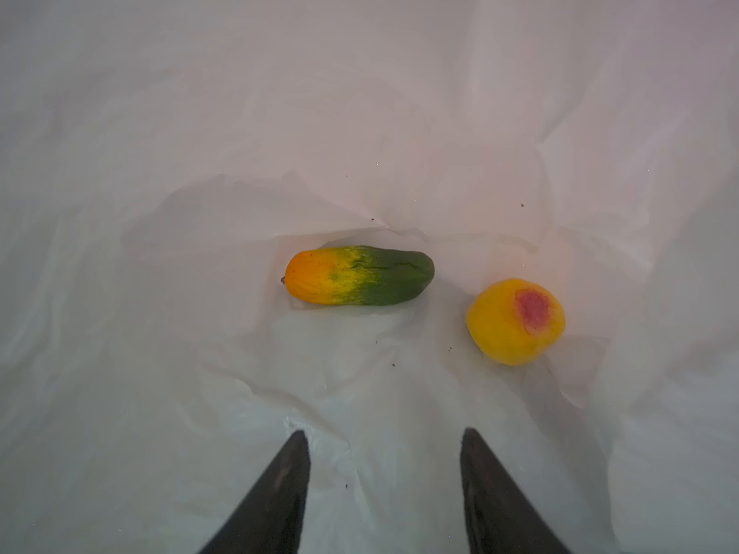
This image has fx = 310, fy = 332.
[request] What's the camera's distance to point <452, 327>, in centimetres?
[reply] 28.2 cm
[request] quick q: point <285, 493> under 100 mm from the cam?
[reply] yes
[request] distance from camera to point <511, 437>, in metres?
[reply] 0.238 m
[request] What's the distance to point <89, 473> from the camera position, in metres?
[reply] 0.202 m
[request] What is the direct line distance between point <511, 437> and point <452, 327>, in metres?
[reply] 0.092 m
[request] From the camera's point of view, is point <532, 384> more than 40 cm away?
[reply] no
